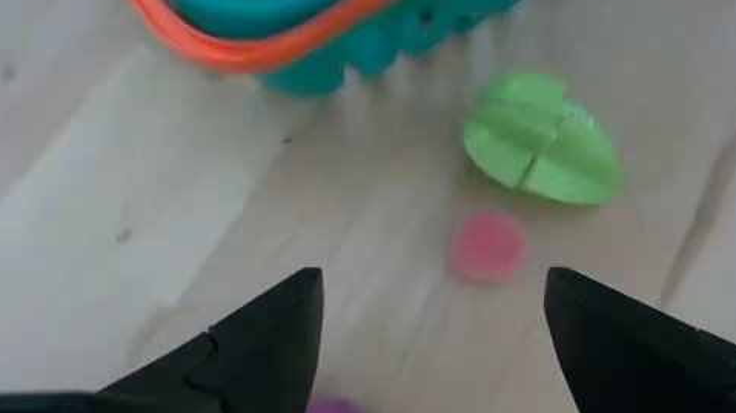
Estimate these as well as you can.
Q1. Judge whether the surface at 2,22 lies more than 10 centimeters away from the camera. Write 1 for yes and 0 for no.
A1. 1

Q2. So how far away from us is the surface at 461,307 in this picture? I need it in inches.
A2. 8.7 inches

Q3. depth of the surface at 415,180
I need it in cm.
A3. 23.7 centimeters

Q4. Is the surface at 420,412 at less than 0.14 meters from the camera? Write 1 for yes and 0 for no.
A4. 0

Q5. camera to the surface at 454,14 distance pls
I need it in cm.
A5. 22.1 centimeters

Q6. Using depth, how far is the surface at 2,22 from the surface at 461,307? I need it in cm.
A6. 26.4 centimeters

